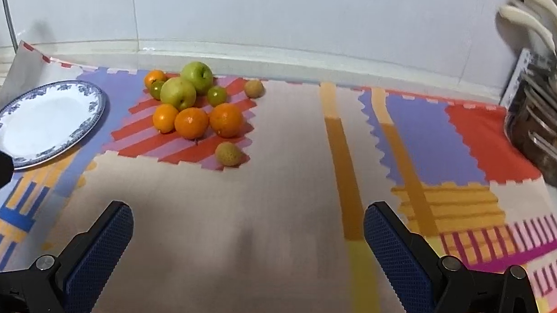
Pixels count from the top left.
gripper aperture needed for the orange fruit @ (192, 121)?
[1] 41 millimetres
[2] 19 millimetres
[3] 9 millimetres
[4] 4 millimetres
1
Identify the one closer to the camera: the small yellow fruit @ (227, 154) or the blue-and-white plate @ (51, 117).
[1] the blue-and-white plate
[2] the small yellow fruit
2
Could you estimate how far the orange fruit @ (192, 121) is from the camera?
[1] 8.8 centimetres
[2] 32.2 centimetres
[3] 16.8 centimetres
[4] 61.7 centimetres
2
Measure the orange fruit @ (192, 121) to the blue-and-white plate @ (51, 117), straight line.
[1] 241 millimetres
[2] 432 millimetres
1
